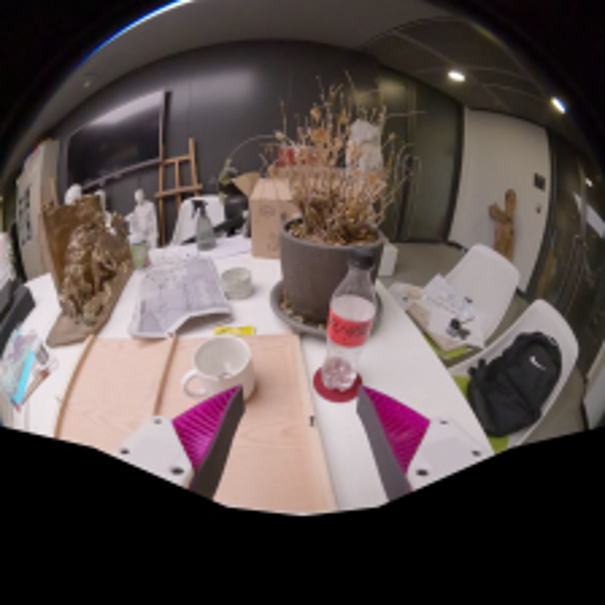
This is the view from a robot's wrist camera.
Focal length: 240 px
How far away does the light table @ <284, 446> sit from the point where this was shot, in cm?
Approximately 29.5 cm.
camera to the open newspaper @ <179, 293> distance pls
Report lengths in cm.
I'd estimate 60.2 cm.
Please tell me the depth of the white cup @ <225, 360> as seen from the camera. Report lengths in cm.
I'd say 38.8 cm.
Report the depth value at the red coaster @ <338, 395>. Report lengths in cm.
Estimated at 37.7 cm.
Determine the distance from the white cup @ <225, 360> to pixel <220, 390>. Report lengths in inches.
It's about 3.5 in.
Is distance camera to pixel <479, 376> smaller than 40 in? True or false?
true
